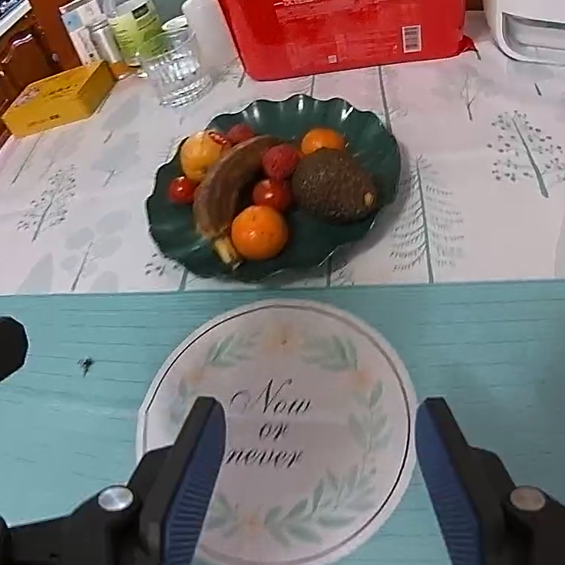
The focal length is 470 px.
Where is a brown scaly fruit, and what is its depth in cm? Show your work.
Position in the image: (332, 185)
Edges: (292, 178), (377, 192)
Size in the image = sqrt((377 - 292)**2 + (192 - 178)**2) = 86 px
Physical size ~ 6.8 cm
Depth = focal length * physical size / size in the image = 470 * 6.8 / 86 = 37.2 cm
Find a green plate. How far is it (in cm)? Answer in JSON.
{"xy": [285, 119], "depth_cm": 47.6}
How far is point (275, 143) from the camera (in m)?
0.436
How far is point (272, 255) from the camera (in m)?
0.376
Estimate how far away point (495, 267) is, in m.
0.352
